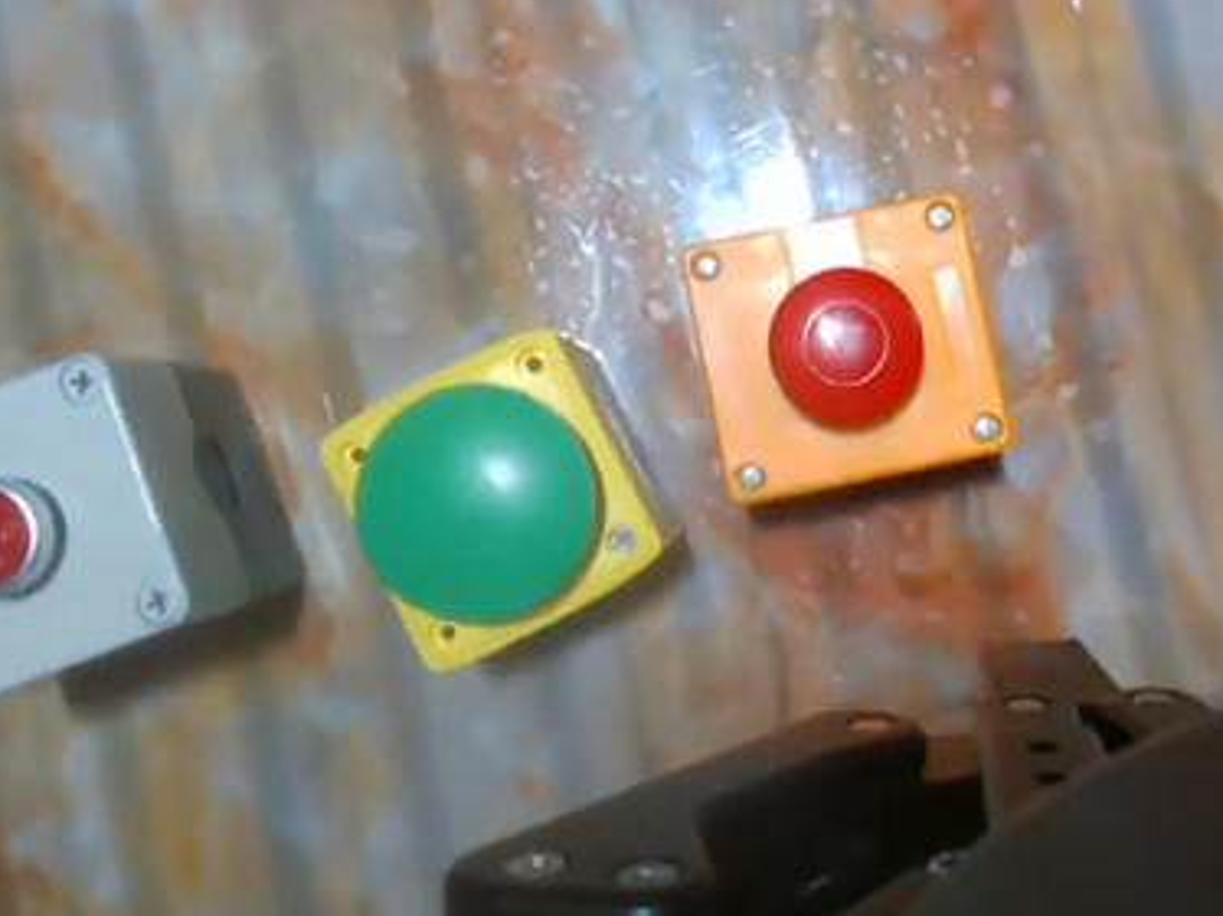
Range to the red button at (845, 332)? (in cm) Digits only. 38
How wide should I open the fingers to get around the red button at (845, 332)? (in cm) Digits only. 4
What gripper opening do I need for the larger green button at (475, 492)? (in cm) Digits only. 6
